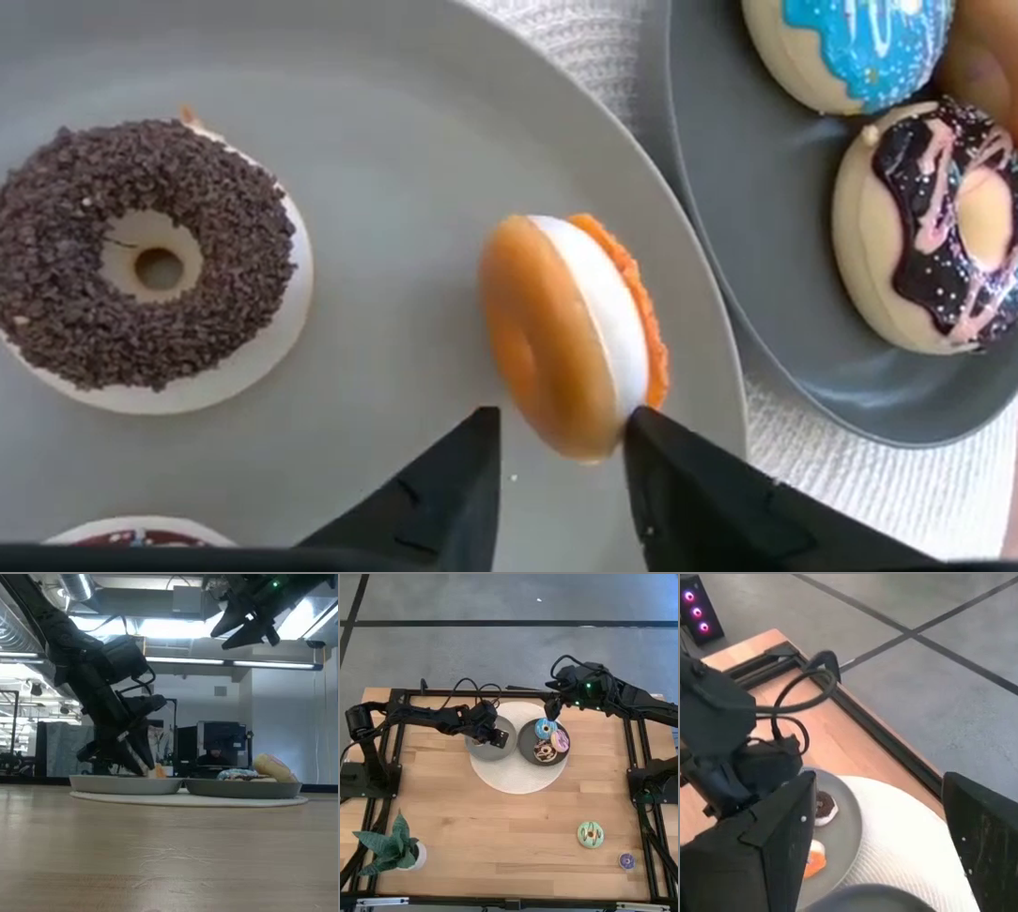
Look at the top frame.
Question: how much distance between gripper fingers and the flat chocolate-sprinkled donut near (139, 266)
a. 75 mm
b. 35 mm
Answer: a

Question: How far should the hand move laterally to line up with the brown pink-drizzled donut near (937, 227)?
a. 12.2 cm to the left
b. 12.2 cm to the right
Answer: b

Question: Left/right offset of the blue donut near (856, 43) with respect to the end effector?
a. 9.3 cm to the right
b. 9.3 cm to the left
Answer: a

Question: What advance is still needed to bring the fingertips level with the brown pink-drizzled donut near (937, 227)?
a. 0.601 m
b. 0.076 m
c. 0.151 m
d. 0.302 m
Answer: b

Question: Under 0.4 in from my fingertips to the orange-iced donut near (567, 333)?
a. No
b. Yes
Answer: a

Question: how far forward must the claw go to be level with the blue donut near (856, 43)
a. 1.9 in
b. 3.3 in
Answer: b

